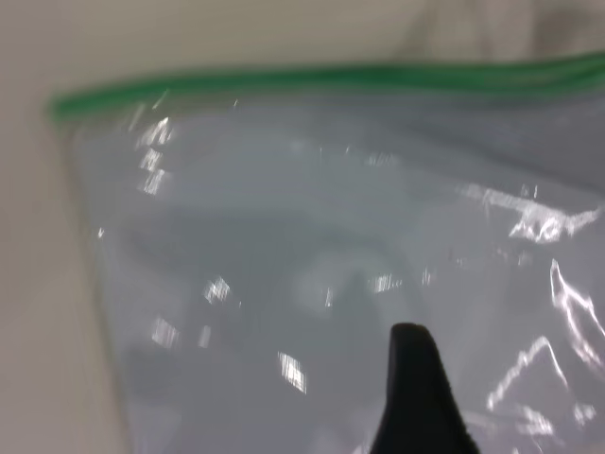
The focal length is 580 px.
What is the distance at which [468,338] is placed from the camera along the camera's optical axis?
0.334 meters

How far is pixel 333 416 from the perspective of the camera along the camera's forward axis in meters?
0.323

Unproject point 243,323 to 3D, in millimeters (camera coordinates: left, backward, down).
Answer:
(36, -319, 49)

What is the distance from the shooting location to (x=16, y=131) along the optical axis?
1.005 feet

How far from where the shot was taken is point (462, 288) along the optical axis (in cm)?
33.3

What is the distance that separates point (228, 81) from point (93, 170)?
8.7 centimetres

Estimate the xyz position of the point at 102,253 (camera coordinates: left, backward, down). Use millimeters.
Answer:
(110, -312, 10)

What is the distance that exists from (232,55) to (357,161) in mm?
90

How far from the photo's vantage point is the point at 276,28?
1.059 ft

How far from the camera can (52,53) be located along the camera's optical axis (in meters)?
0.303

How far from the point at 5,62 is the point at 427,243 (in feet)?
0.802

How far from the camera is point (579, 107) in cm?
33.7

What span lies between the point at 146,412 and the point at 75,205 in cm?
11.7

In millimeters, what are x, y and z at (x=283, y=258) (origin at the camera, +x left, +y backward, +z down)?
(14, -321, 14)

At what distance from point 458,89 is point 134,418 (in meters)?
0.254

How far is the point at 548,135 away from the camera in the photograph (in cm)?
33.6

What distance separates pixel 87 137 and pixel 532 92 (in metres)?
0.249

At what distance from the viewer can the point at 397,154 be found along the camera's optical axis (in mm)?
331
